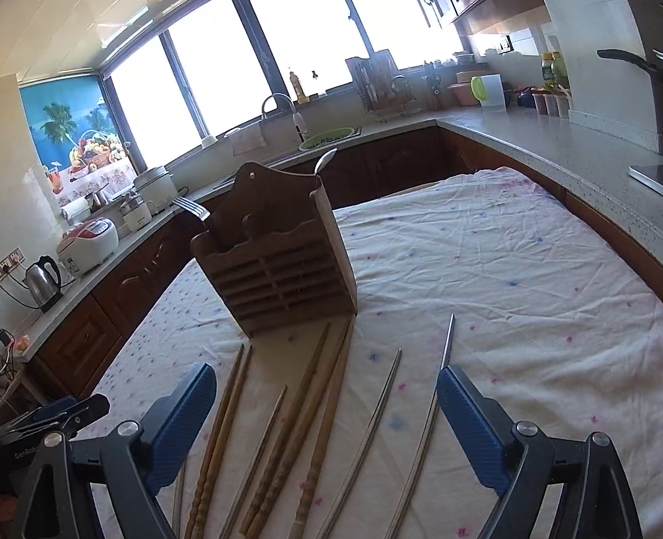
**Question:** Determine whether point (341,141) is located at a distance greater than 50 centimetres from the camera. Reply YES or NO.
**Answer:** YES.

